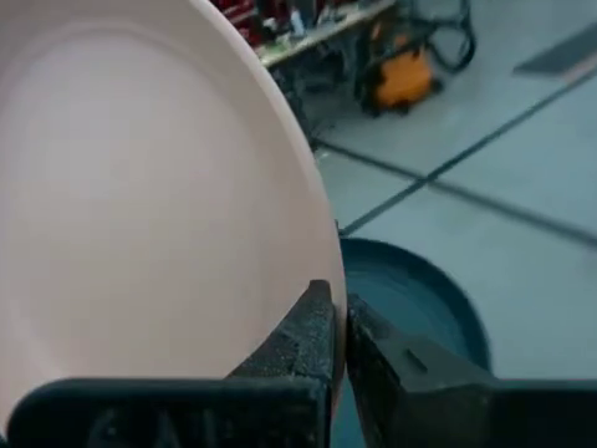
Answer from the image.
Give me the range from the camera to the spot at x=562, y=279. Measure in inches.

55.5 in

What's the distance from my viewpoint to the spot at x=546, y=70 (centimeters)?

272.9 cm

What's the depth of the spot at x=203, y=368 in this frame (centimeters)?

14.5 cm

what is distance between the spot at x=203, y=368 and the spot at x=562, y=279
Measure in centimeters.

159.1 cm

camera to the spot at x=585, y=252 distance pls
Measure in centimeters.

146.9 cm

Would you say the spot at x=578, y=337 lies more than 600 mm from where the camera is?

yes

